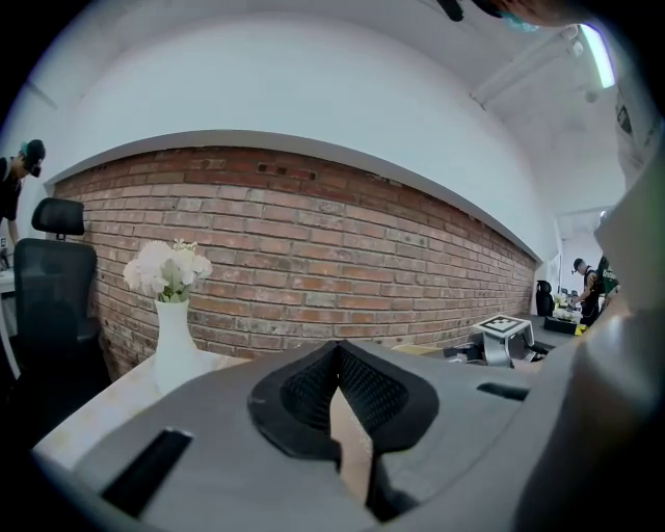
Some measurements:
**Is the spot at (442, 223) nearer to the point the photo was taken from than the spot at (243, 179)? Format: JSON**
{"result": false}

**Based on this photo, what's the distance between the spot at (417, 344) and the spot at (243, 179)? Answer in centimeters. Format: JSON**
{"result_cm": 107.7}

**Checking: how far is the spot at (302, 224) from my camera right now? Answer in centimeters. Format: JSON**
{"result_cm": 56.4}

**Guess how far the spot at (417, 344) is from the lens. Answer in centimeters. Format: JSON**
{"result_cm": 70.0}

